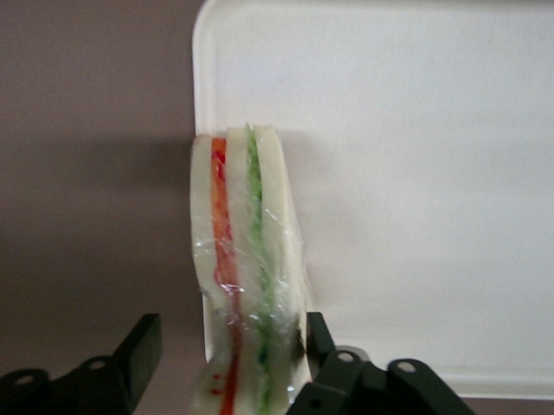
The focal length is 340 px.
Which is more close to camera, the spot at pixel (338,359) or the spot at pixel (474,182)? spot at pixel (338,359)
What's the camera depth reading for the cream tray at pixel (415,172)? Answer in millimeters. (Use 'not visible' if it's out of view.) 213
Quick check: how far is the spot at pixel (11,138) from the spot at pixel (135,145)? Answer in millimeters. 77
